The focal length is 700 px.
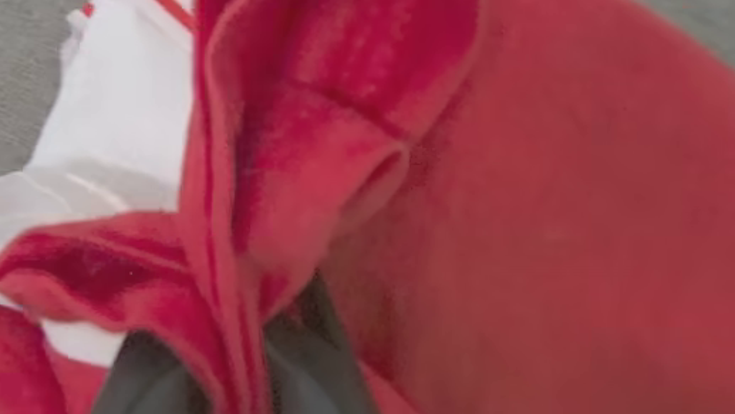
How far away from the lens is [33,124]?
19.0 centimetres

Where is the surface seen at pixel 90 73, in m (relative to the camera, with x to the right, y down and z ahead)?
(-0.067, -0.032, 0.161)

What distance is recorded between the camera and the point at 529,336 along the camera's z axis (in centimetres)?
16.0

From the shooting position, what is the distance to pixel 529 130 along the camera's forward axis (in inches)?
6.42

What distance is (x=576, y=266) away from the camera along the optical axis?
6.35 inches

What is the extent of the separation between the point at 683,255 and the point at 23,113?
0.555 ft

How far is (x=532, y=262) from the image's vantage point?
161 millimetres

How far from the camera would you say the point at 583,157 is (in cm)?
16.3

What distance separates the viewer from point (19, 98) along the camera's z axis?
0.19 meters

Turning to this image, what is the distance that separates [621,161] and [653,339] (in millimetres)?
36

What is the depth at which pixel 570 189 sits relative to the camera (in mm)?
163

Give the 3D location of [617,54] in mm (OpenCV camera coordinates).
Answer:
(54, -34, 165)

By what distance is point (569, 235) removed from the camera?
0.532 ft

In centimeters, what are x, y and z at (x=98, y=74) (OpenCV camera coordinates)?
(-6.4, -3.1, 16.0)
